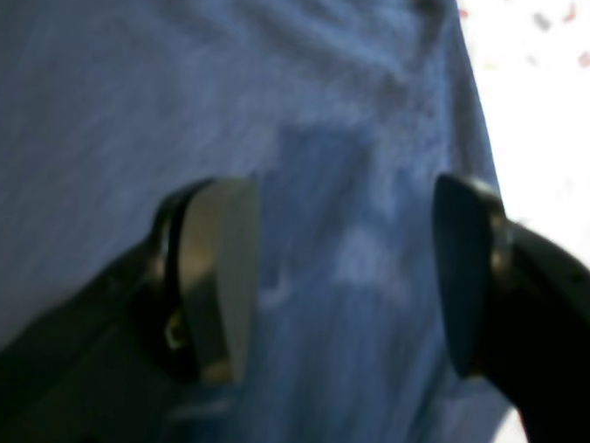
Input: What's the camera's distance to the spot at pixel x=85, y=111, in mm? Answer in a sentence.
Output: The spot at pixel x=85, y=111 is at a depth of 183 millimeters.
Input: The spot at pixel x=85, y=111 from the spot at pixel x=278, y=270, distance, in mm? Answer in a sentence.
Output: The actual distance between the spot at pixel x=85, y=111 and the spot at pixel x=278, y=270 is close to 92 millimeters.
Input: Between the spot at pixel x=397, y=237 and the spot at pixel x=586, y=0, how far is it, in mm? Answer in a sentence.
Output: Measured in 3D, the distance from the spot at pixel x=586, y=0 to the spot at pixel x=397, y=237 is 156 millimeters.
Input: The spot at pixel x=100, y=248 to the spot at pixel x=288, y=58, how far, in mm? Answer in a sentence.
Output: Taking depth into account, the spot at pixel x=100, y=248 and the spot at pixel x=288, y=58 are 105 millimeters apart.
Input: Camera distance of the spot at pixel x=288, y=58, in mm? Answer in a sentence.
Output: The estimated depth of the spot at pixel x=288, y=58 from the camera is 200 millimeters.
